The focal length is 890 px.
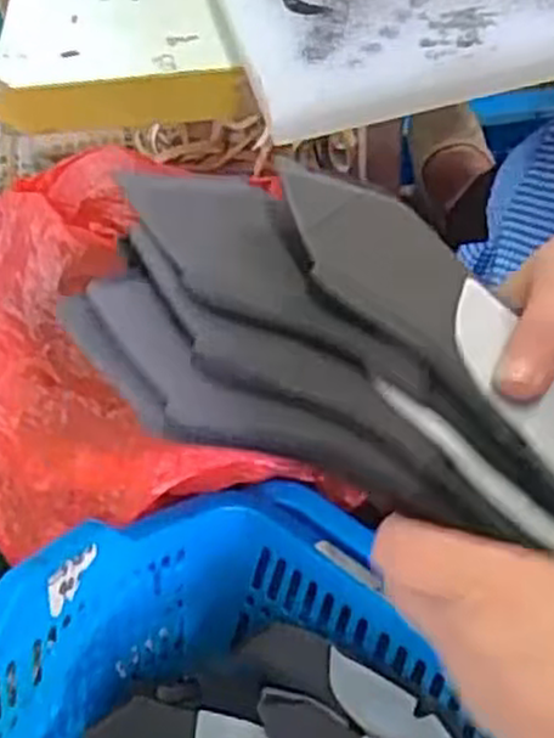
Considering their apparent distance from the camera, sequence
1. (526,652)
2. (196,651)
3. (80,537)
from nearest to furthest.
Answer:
(526,652)
(80,537)
(196,651)

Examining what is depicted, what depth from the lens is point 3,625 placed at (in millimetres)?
659

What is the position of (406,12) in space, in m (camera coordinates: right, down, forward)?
(0.067, -0.185, 0.449)

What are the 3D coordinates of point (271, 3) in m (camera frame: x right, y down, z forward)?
(-0.003, -0.197, 0.462)

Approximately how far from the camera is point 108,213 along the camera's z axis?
2.733ft

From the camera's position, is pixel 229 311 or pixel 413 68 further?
pixel 413 68

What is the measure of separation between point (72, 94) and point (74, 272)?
0.998ft

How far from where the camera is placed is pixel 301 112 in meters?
0.43

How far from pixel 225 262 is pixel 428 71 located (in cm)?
17.9

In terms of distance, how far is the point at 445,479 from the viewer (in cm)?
30.7

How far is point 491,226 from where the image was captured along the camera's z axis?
73.6 centimetres

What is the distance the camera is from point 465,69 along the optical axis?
434mm

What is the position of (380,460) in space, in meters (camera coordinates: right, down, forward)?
(0.035, 0.030, 0.308)

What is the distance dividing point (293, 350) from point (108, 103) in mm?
252

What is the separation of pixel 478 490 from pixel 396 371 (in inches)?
1.89

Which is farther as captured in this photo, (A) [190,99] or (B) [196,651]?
(B) [196,651]

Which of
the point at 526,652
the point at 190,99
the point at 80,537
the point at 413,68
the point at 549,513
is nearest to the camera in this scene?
the point at 526,652

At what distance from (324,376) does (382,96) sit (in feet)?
0.61

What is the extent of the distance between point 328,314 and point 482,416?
0.06 meters

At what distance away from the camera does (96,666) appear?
2.632 ft

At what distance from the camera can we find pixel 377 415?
0.31m

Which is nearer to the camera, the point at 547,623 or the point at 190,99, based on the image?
the point at 547,623

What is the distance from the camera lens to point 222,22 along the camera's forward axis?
0.50 m
